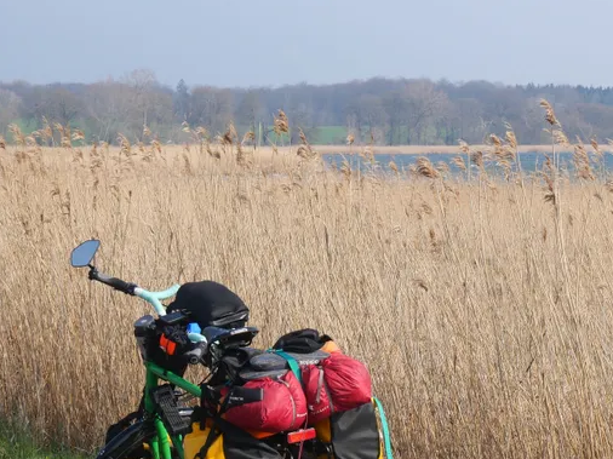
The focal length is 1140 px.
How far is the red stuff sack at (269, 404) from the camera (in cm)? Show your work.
Edge pixels: (220, 417), (305, 394)
Actual size ≈ 31.9 cm
Apparent size = √((305 - 220)² + (417 - 394)²) = 88 px
Distance = focal length × actual size / apparent size = 1140 × 31.9 / 88 = 413.2 cm
